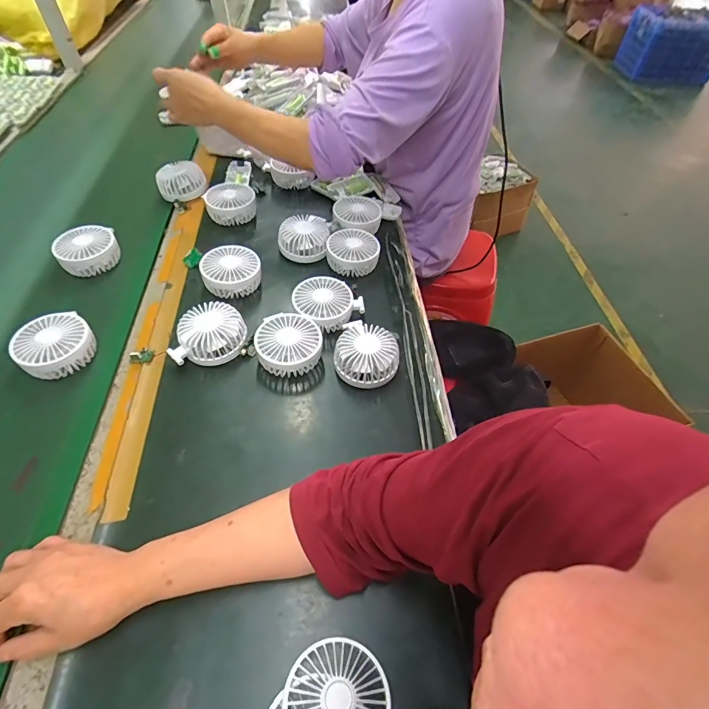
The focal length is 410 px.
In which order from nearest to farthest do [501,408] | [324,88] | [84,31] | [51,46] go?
[501,408] < [324,88] < [51,46] < [84,31]

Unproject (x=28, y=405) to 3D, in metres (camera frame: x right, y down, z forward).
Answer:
(-0.424, 0.067, 0.542)

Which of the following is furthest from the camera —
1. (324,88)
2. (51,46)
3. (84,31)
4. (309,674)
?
(84,31)

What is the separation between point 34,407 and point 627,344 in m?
1.820

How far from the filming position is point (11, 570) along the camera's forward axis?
1.213ft

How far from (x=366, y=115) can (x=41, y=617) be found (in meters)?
0.692

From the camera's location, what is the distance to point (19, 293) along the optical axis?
0.641m

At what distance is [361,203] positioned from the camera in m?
0.753

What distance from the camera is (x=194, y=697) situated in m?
0.350

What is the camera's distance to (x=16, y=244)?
0.710m

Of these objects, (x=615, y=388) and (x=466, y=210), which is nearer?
(x=466, y=210)

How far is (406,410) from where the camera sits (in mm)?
534

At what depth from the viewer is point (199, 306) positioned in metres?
0.572

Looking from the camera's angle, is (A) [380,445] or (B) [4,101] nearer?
(A) [380,445]

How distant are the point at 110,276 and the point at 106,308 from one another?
0.227ft

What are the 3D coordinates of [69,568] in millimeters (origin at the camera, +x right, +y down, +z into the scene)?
(-247, 186, 361)

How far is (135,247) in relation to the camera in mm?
718

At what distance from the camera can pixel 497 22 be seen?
2.118 feet

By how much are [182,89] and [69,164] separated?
36.6 centimetres

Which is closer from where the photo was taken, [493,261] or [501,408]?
[501,408]

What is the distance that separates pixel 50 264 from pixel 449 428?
68.2 cm

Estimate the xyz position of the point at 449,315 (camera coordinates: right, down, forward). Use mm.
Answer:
(254, -103, 1076)

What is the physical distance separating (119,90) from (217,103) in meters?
0.711
